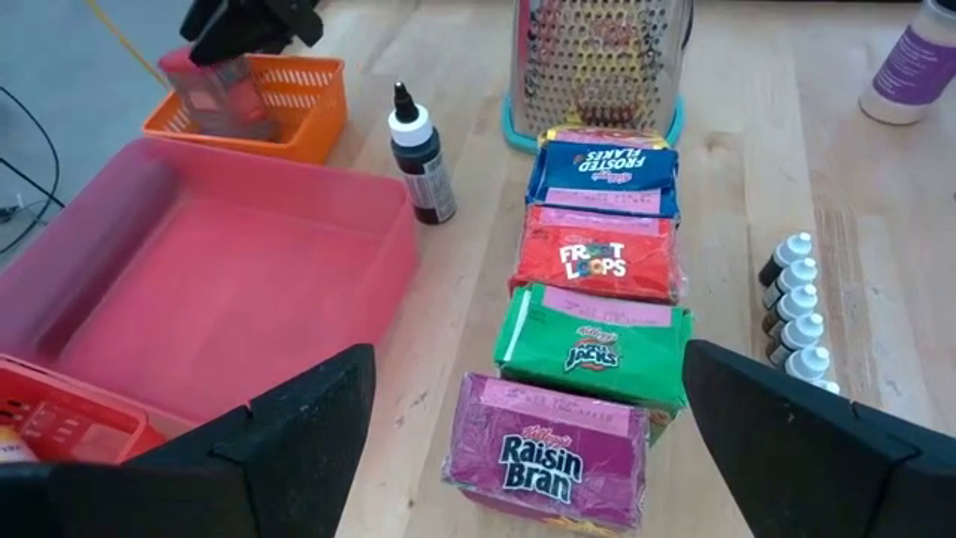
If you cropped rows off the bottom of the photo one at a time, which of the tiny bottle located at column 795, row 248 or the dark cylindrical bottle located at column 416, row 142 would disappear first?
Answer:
the tiny bottle
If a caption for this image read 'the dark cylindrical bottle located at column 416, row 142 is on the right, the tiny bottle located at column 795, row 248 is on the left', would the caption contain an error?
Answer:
yes
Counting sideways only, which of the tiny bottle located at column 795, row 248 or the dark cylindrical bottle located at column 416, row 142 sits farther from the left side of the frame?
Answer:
the tiny bottle
